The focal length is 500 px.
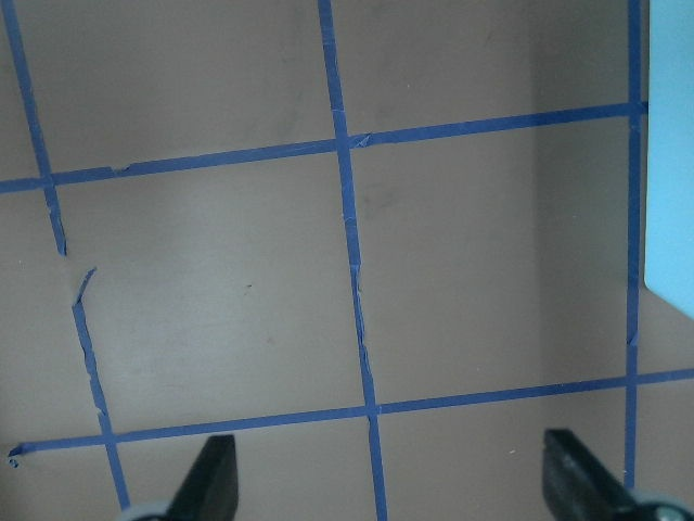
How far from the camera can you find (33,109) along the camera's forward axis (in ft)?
1.326

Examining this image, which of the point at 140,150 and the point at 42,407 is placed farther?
the point at 42,407

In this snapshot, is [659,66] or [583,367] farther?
[583,367]

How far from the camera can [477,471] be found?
0.485 meters

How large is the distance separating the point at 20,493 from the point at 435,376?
16.47 inches

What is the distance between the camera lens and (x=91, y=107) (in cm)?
40.4

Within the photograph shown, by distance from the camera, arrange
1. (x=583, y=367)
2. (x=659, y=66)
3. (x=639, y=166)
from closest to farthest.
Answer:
(x=659, y=66) → (x=639, y=166) → (x=583, y=367)

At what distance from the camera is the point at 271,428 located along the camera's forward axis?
0.473 m

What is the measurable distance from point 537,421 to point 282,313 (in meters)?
0.259

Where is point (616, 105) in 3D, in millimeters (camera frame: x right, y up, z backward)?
(217, 125, -408)

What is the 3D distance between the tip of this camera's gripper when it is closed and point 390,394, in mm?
314

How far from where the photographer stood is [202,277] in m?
0.438

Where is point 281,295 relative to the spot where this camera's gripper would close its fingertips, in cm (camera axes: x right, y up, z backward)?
(-7.1, 2.7, -28.3)

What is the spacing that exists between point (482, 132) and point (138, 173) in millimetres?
285

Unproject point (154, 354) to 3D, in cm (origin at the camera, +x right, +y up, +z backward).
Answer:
(-17.5, -8.4, -45.4)

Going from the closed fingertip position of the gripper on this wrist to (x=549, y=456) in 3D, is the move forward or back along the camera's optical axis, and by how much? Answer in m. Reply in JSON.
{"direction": "back", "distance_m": 0.019}

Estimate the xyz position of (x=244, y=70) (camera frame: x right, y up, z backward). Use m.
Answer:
(-0.083, 0.151, -0.399)

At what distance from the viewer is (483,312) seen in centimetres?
44.8

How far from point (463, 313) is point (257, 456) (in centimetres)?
23.7

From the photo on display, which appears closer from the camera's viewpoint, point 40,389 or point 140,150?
point 140,150

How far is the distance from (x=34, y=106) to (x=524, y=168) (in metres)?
0.402

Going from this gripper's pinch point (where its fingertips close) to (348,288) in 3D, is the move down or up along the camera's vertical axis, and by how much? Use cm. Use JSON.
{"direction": "up", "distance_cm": 3.4}

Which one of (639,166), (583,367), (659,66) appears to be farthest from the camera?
(583,367)

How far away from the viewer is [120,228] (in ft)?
1.403

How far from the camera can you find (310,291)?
0.442 m

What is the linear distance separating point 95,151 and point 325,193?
0.191 m

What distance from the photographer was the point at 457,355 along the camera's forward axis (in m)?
0.457
